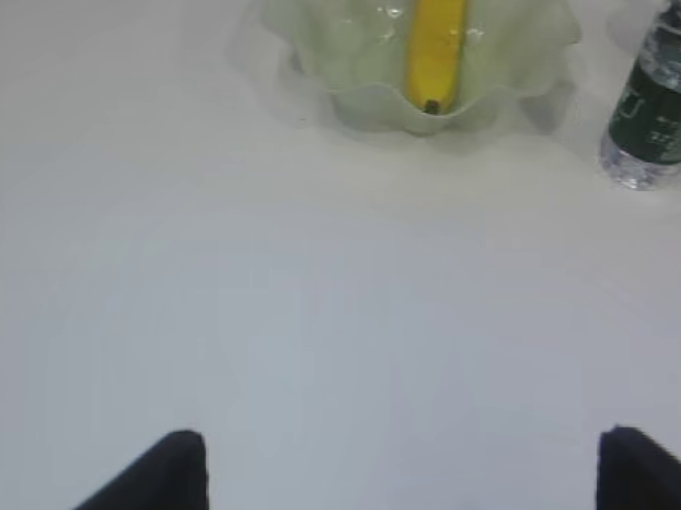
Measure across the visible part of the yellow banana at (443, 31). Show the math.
Physical size ≈ 3.8 cm
Edge pixels: (412, 28), (463, 33)
Size in the image = sqrt((463 - 412)^2 + (33 - 28)^2) = 51 px
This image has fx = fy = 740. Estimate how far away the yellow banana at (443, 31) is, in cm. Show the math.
Depth = focal length * physical size / size in the image = 740 * 3.8 / 51 = 55.1 cm
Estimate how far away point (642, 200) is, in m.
0.49
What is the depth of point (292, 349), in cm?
39.5
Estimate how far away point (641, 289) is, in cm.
44.6
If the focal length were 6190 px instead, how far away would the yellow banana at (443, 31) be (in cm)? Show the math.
Depth = focal length * physical size / size in the image = 6190 * 3.8 / 51 = 461.2 cm
